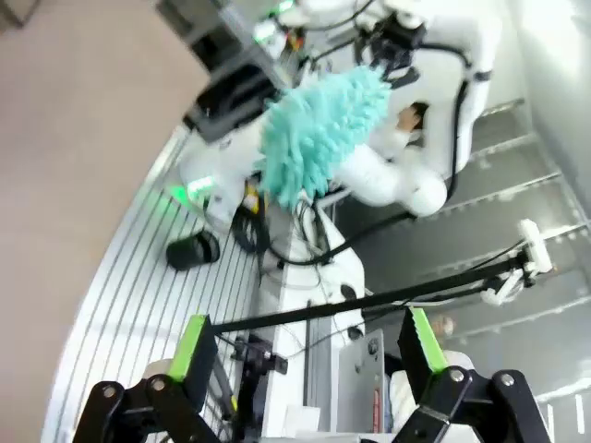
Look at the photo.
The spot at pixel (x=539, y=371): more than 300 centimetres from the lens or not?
No.
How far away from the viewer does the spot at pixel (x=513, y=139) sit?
Somewhere near 249.2 centimetres.
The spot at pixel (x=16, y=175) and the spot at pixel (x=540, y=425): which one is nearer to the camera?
The spot at pixel (x=540, y=425), by the look of it.
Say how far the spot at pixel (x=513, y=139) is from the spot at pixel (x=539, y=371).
About 197.6 centimetres, straight-line.
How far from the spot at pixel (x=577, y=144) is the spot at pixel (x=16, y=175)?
I get 280.2 centimetres.
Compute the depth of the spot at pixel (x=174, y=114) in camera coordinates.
The spot at pixel (x=174, y=114) sits about 71.8 centimetres away.
